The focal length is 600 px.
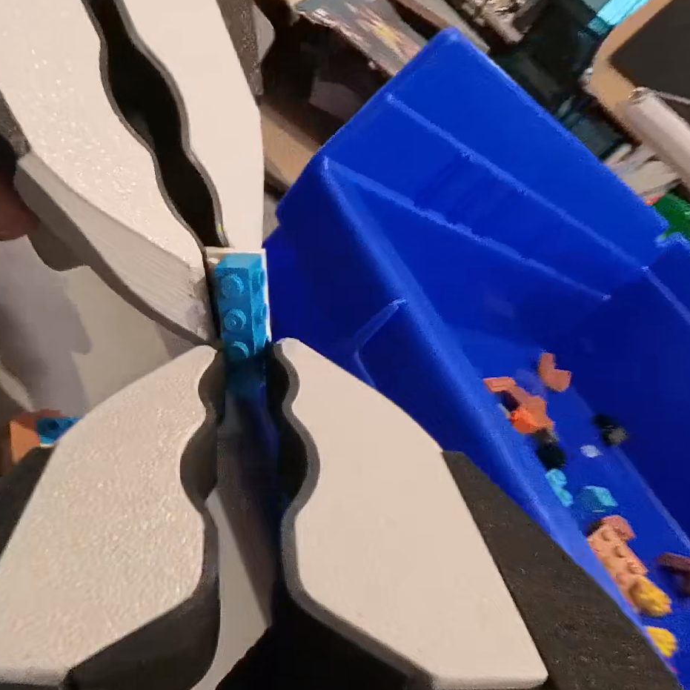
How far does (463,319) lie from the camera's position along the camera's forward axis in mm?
342

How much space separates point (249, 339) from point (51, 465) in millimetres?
58

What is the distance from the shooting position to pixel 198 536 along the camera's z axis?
7.6 centimetres

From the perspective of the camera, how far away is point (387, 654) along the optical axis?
0.065 m

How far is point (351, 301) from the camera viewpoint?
0.190 meters

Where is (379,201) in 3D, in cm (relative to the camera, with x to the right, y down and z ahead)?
(0.9, -5.2, 22.9)

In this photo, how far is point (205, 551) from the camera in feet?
0.242

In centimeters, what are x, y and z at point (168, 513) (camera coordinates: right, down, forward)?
(-2.5, 2.3, 7.9)

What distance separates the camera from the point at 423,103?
20.9 cm

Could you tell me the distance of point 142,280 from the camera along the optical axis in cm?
12.8

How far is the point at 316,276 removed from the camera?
0.200 metres

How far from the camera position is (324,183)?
20.1cm

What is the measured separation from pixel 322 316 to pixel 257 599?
3.95 inches

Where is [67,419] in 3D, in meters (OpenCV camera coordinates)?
(-0.089, 0.024, 0.176)
